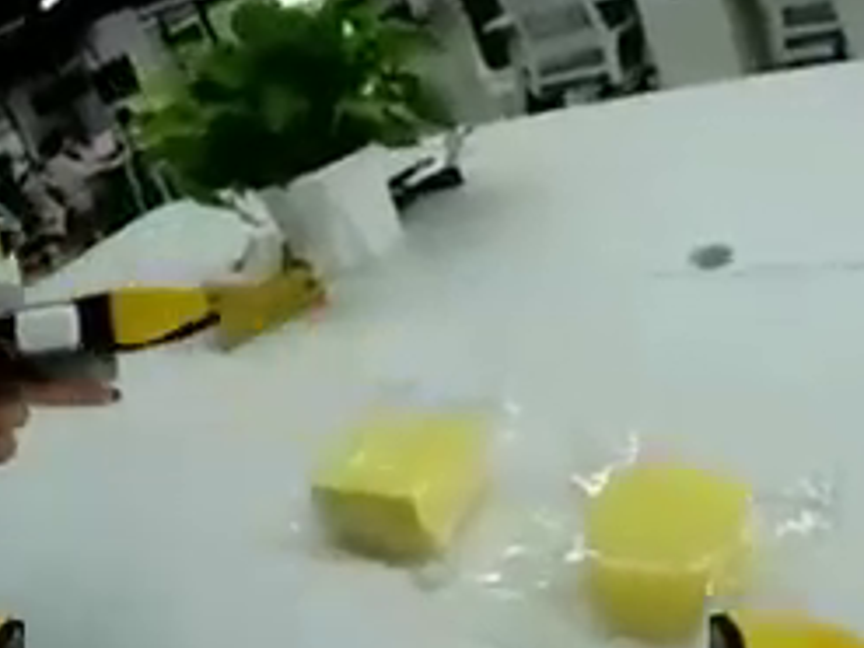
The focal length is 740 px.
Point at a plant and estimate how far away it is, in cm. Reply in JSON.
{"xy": [309, 85], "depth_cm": 77.7}
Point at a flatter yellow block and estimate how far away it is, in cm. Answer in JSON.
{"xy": [404, 481], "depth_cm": 39.9}
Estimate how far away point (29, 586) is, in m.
0.514
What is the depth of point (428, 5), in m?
5.234
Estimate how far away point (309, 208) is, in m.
0.823
